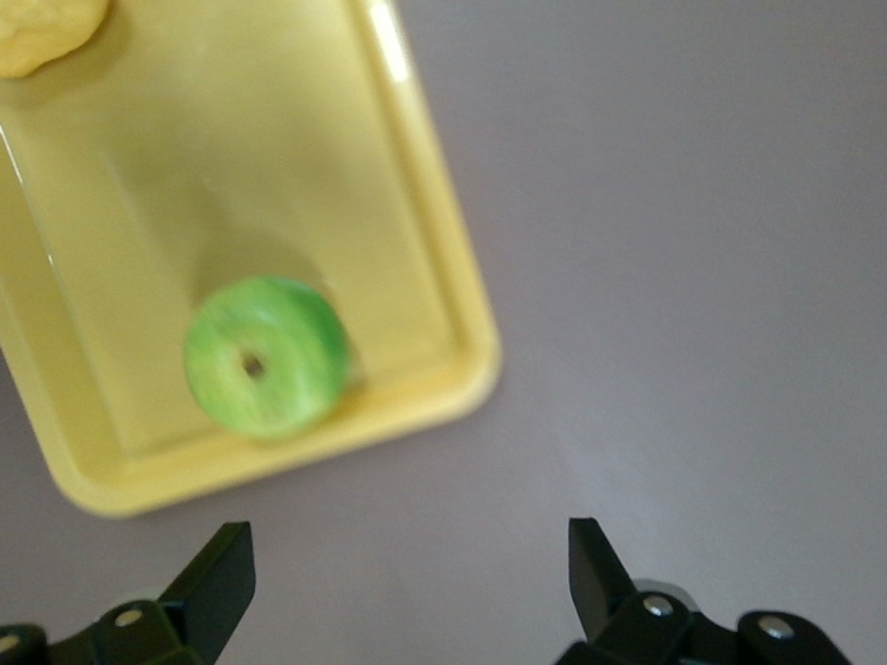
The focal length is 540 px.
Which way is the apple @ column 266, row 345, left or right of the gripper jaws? left
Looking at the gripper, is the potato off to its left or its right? left
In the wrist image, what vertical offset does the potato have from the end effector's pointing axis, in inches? up 8.0 in
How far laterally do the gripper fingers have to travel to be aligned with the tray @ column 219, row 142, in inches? left 4.6 in
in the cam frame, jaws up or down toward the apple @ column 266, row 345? up
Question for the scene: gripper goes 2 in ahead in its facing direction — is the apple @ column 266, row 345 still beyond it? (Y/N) Y
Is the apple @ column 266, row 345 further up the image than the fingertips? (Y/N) Y
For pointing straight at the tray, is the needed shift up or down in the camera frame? up
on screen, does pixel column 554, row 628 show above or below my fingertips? below
